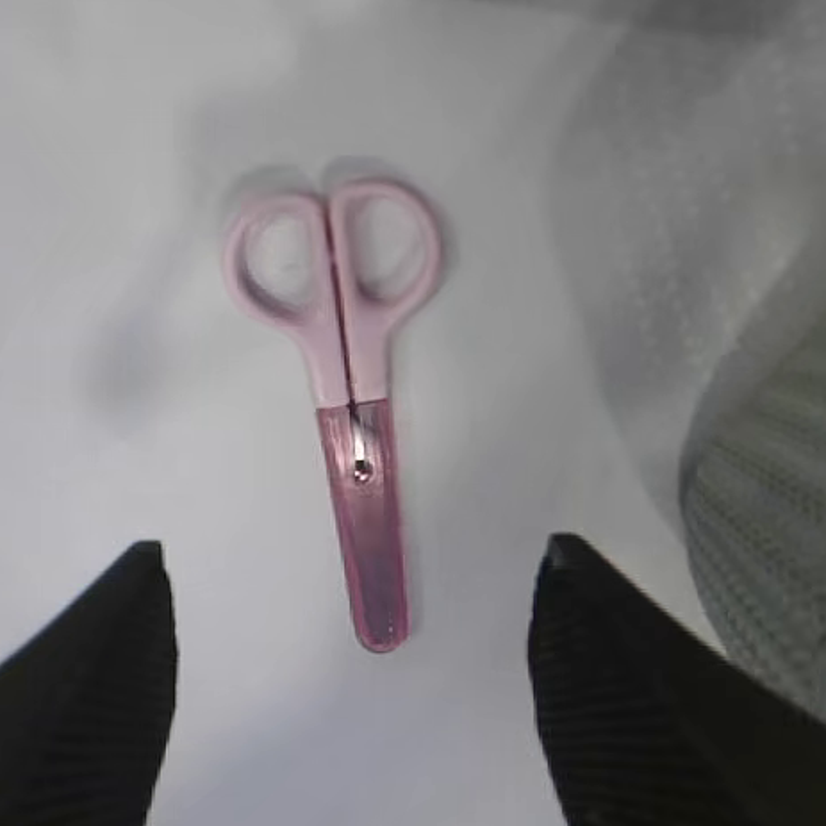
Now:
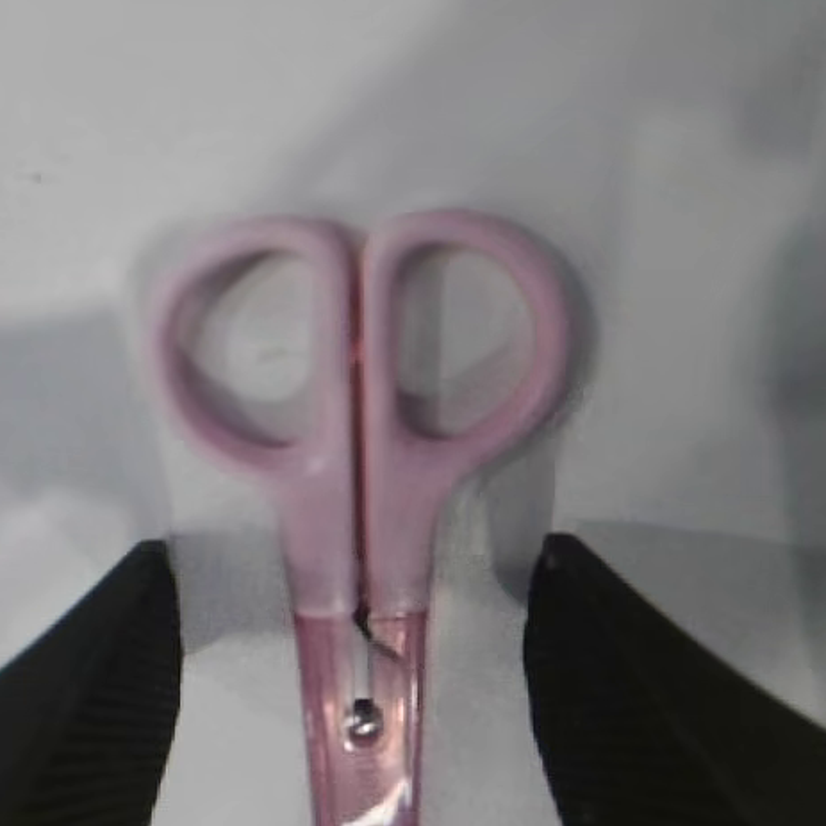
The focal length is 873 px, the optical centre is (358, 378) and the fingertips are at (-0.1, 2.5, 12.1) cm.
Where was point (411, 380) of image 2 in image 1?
[363, 275]
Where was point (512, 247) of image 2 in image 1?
[408, 195]
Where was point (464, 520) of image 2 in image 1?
[403, 351]
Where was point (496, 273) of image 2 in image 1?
[400, 212]
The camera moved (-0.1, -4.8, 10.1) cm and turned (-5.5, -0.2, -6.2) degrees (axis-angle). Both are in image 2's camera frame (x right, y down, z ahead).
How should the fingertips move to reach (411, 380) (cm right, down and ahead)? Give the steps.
In image 1: (363, 275)
Lens distortion: small
Without the rotation = (363, 275) rotated by (5.5, 0.2, 6.2) degrees = (382, 190)
Parallax in y = 190 - 380 = -190 px
Pixels from centre = 190 - 378 = -188 px
Depth = (focal length * move down - pixels from centre * move ahead) / parallax = (873 * (-4.8) - (-188) * 10.1) / (-190) = (-4190.4 - (-1898.8)) / (-190) = -2291.6 / (-190) = 12.1 cm
Right of the camera = (x - centre x) * depth / focal length = (411 - 358) * 12.1 / 873 = 0.7 cm
Down from the camera = (y - centre y) * depth / focal length = (380 - 378) * 12.1 / 873 = 0.0 cm
From the fingertips = (right, down, depth) - fingertips = (0.7, 0.0, 12.1) - (-0.1, 2.5, 12.1) = (0.8, -2.5, 0.0) cm
Between the fingers? no
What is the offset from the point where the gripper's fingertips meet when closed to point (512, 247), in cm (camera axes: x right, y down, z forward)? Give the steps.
In image 1: (408, 195)
Lens distortion: small
Without the rotation = (408, 195) rotated by (5.5, 0.2, 6.2) degrees = (437, 112)
Parallax in y = 112 - 247 = -135 px
Pixels from centre = 112 - 378 = -266 px
Depth = (focal length * move down - pixels from centre * move ahead) / parallax = (873 * (-4.8) - (-266) * 10.1) / (-135) = (-4190.4 - (-2686.6)) / (-135) = -1503.8 / (-135) = 11.1 cm
Right of the camera = (x - centre x) * depth / focal length = (512 - 358) * 11.1 / 873 = 2.0 cm
Down from the camera = (y - centre y) * depth / focal length = (247 - 378) * 11.1 / 873 = -1.7 cm
From the fingertips = (right, down, depth) - fingertips = (2.0, -1.7, 11.1) - (-0.1, 2.5, 12.1) = (2.1, -4.2, -1.0) cm
Between the fingers? no
